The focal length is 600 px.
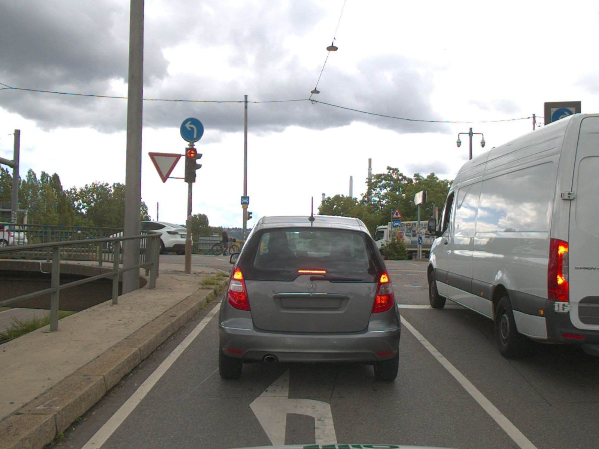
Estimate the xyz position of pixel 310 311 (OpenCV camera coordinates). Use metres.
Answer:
(0.10, 0.75, 5.47)

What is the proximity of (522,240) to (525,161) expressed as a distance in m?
0.94

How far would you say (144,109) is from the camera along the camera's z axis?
1222 cm

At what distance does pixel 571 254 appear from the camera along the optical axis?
18.1 feet

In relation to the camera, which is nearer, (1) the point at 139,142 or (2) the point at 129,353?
(2) the point at 129,353

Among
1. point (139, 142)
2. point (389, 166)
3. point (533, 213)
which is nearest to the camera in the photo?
point (533, 213)

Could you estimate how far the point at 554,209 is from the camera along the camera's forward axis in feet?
19.7

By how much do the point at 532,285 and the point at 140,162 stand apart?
8165 millimetres

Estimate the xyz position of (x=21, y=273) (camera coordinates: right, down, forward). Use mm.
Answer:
(-8087, 1357, 17881)

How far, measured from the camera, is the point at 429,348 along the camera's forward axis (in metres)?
7.40

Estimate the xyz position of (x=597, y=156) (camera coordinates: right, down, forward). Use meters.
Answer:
(2.73, -0.59, 5.46)

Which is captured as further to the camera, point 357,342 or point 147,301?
point 147,301

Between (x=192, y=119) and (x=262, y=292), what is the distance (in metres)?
11.1

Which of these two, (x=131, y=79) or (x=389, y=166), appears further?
(x=389, y=166)

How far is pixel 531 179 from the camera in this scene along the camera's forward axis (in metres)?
6.75

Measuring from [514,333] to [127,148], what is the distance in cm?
810

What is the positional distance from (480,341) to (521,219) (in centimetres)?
189

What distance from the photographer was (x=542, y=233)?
6211 millimetres

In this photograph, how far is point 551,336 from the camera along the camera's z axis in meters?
5.92

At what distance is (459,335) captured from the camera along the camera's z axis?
27.8 ft

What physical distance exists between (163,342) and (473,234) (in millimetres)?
4633

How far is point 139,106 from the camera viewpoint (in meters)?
12.1

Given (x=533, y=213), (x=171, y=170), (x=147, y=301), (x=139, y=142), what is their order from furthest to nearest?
1. (x=171, y=170)
2. (x=139, y=142)
3. (x=147, y=301)
4. (x=533, y=213)
